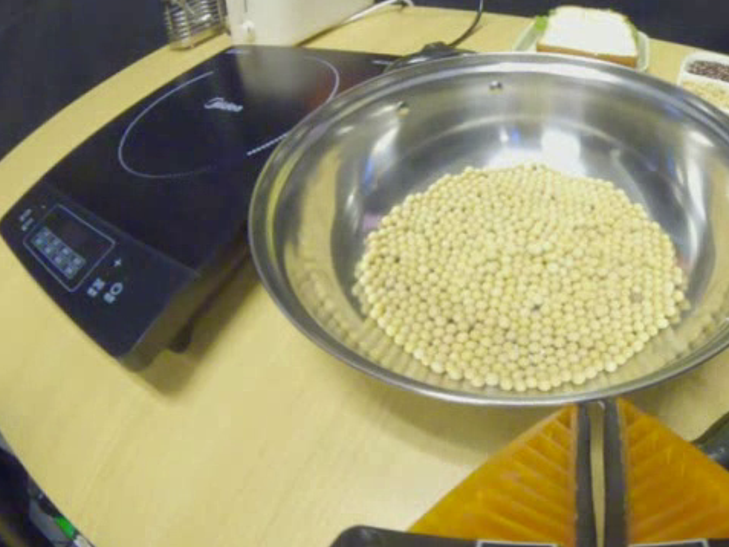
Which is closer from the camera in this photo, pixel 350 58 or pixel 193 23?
pixel 350 58

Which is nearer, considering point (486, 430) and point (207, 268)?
point (486, 430)

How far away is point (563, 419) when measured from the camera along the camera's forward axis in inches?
4.97

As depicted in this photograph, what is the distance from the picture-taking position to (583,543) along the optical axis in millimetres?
72

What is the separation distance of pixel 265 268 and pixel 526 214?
0.159 meters

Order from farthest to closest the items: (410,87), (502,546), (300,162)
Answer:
(410,87), (300,162), (502,546)

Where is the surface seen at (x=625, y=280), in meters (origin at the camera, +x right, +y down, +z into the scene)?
(0.133, 0.006, 0.228)

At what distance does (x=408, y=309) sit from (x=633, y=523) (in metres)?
0.188

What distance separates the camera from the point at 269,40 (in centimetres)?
58.2

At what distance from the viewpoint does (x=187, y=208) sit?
0.300m

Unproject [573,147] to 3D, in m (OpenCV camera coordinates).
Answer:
(0.134, -0.094, 0.291)

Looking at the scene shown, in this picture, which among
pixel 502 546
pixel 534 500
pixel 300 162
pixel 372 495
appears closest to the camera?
pixel 502 546

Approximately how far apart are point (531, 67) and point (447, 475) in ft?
0.948

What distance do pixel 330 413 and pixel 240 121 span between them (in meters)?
0.254

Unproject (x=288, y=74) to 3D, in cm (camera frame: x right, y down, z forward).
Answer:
(-8.5, -19.6, 42.1)

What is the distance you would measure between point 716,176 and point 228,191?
0.964 ft

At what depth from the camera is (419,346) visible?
0.240m

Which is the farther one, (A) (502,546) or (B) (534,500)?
(B) (534,500)

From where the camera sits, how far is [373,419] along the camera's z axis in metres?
0.235

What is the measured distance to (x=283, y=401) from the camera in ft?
0.833

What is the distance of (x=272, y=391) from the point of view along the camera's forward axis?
25.9cm

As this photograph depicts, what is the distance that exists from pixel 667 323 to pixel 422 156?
0.616 ft

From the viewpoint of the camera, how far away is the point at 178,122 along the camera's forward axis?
387 millimetres
